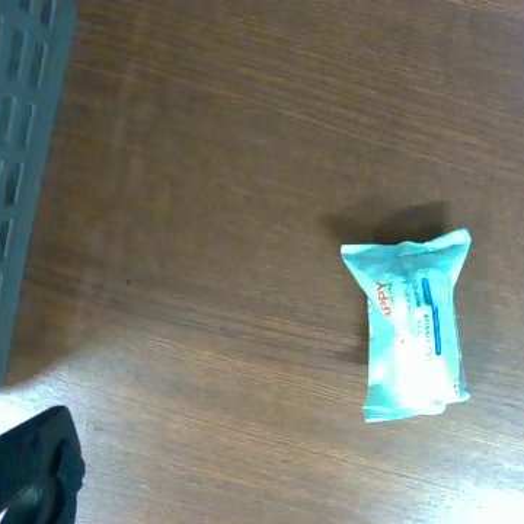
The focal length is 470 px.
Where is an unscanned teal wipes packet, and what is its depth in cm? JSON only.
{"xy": [415, 323], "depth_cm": 30.8}
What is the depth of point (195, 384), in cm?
35.7
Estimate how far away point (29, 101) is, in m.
0.296
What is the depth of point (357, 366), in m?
0.351
